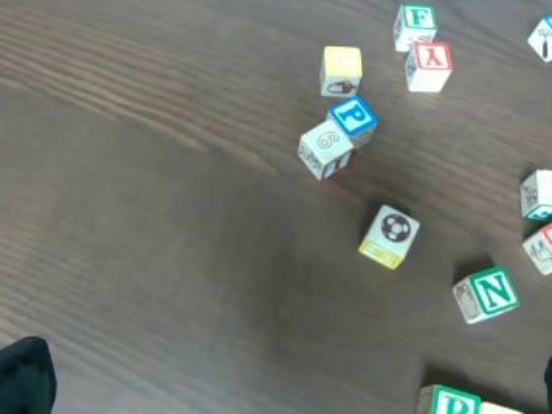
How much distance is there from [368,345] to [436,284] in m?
0.070

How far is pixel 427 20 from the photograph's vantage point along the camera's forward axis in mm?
435

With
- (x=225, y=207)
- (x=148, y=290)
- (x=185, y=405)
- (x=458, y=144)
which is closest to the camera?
(x=185, y=405)

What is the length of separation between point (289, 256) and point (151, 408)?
0.136m

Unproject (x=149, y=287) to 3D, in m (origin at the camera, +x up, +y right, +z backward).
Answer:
(-0.056, -0.088, -0.360)

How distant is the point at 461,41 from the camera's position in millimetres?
467

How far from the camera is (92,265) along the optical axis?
36.4 cm

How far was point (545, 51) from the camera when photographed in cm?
46.1

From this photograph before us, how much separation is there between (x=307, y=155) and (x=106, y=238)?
162 mm

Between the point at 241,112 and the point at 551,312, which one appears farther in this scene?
the point at 241,112

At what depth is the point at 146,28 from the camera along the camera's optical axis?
45.3cm

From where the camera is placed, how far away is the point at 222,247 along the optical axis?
1.229 ft

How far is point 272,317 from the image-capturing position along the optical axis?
0.356 meters

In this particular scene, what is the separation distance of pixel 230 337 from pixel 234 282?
38mm

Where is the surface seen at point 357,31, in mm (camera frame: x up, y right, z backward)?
(165, 77, -465)

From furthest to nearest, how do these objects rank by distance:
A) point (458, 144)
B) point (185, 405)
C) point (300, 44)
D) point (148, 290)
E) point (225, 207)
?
point (300, 44) → point (458, 144) → point (225, 207) → point (148, 290) → point (185, 405)

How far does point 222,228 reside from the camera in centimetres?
38.0

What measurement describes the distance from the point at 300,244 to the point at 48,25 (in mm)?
299

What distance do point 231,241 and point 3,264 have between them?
160 millimetres

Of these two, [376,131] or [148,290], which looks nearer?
[148,290]

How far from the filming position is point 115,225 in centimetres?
37.7

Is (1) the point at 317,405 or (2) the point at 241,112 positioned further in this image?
(2) the point at 241,112

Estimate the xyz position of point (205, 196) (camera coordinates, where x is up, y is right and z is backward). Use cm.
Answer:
(0.9, -5.4, -39.0)
